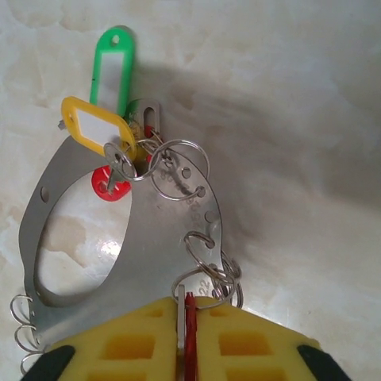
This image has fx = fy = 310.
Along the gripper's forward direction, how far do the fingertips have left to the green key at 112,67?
About 3.7 inches
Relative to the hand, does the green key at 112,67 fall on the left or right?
Left
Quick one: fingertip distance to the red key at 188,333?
About 0.9 inches
